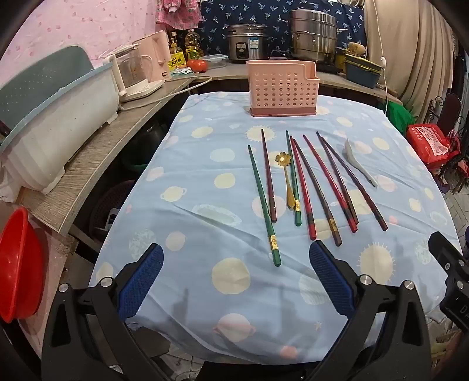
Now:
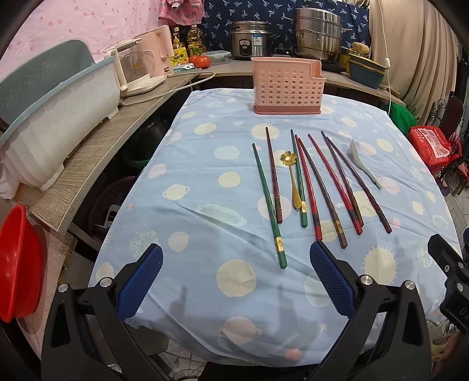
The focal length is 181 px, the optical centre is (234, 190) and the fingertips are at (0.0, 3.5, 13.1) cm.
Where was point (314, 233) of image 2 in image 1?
[309, 232]
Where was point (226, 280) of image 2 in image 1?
[221, 279]
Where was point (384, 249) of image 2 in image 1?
[380, 247]
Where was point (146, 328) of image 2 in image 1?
[146, 329]
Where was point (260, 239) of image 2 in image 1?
[254, 238]
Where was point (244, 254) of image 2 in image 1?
[238, 252]
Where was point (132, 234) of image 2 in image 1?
[131, 235]
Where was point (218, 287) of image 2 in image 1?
[213, 285]
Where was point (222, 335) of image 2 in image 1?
[218, 332]
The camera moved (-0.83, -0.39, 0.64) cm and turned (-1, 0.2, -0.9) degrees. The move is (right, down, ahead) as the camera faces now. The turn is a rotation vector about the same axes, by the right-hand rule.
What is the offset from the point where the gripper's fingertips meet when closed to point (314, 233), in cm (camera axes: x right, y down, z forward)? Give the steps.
Same point in image 1: (309, 232)
Lens distortion: small
Corrected for the turn = (309, 232) rotated by (1, -0.2, 0.9) degrees = (307, 230)
Disparity in x = 307 − 314 = -7 px, too small to triangulate
Depth ≈ 21.6 cm
Right of the camera ≈ 10.5 cm
Down from the camera ≈ 5.7 cm
Offset = (right, down, depth) − fingertips = (10.5, 5.7, 21.6) − (0.0, 3.5, 13.1) = (10.5, 2.2, 8.5) cm
Between the fingers? no
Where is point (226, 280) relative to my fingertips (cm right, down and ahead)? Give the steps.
Same point in image 1: (221, 279)
Lens distortion: small
Corrected for the turn = (221, 279) rotated by (1, -0.2, 0.9) degrees = (219, 275)
Disparity in x = 219 − 226 = -7 px, too small to triangulate
Depth ≈ 18.9 cm
Right of the camera ≈ -0.9 cm
Down from the camera ≈ 10.4 cm
Offset = (right, down, depth) − fingertips = (-0.9, 10.4, 18.9) − (0.0, 3.5, 13.1) = (-0.9, 6.9, 5.8) cm
Between the fingers? no
